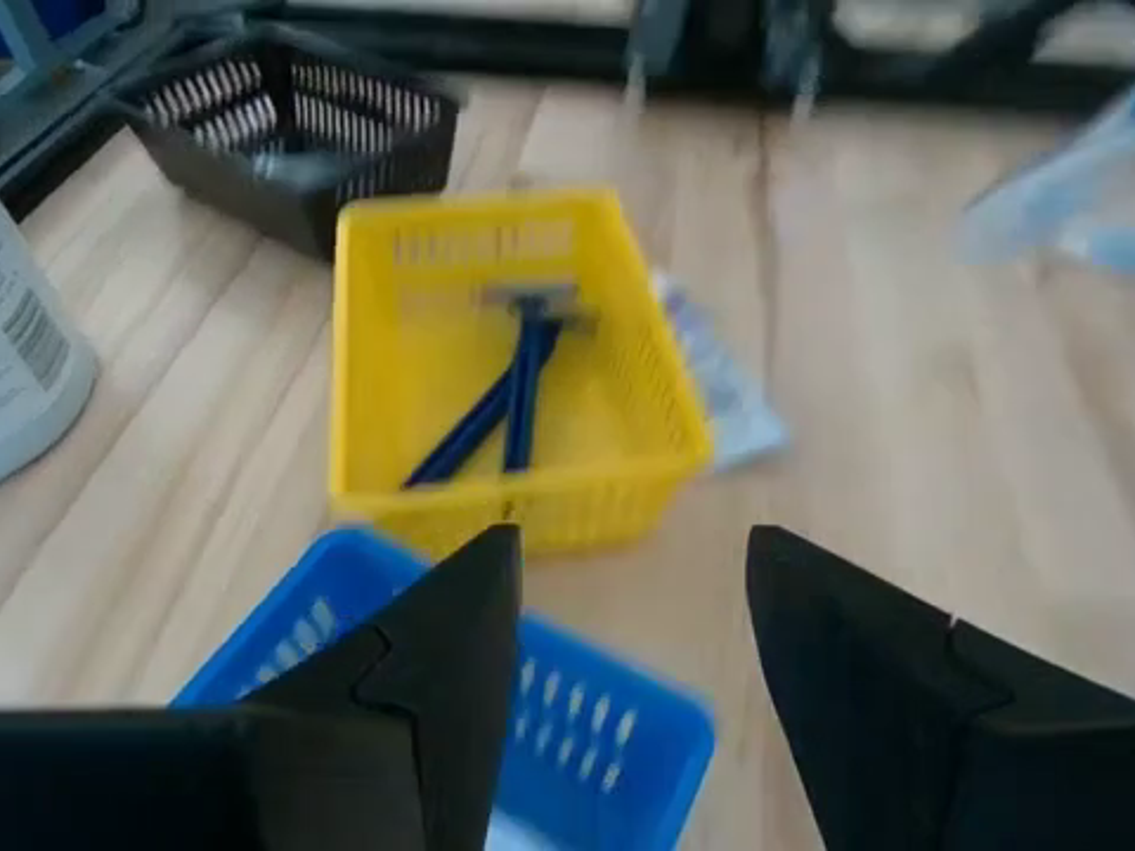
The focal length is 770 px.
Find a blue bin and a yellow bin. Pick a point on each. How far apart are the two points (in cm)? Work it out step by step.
Blue bin: pixel (613, 733), depth ≈ 19.5 cm
Yellow bin: pixel (429, 251), depth ≈ 31.9 cm
Offset across the image ≈ 16.8 cm
Depth offset = 31.9 − 19.5 = 12.4 cm
Total distance = √(offset across the image² + depth offset²) = √(16.8² + 12.4²) = 20.9 cm
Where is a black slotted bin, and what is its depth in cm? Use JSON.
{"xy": [266, 93], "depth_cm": 44.8}
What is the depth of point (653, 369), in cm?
27.1
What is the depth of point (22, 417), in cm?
28.0
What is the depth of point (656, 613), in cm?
25.5
